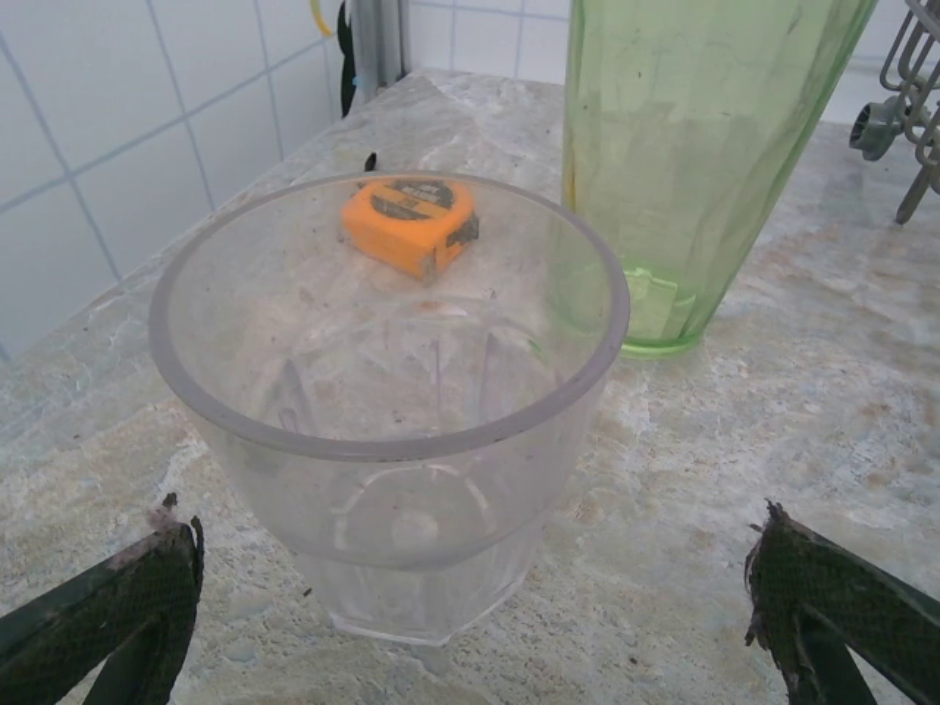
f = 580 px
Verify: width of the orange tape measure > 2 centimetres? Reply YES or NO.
YES

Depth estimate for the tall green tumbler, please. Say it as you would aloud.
Sixteen centimetres

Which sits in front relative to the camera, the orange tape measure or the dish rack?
The orange tape measure

